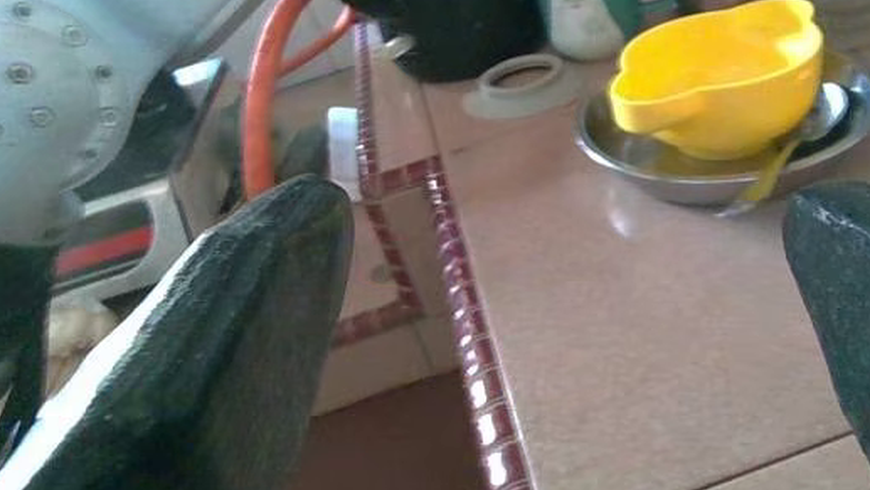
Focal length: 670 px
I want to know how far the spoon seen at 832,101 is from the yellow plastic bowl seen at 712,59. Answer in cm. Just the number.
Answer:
7.0
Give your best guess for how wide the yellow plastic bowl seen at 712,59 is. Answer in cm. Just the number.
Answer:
10.7
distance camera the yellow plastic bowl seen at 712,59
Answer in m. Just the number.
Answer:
0.389
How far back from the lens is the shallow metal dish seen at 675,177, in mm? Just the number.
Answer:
328
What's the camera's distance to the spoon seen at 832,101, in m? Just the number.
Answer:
0.352
